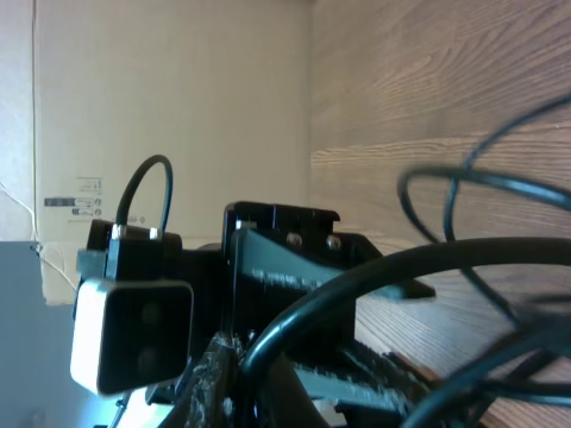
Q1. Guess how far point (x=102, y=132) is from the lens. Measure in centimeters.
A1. 90.5 cm.

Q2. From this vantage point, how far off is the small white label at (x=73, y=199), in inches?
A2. 35.2 in.

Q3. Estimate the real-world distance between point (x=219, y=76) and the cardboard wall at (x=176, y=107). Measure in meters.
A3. 0.137 m.

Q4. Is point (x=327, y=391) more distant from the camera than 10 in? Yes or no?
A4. No.

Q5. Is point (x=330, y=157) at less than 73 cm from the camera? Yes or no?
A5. No.

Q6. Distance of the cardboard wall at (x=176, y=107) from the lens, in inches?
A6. 37.5 in.

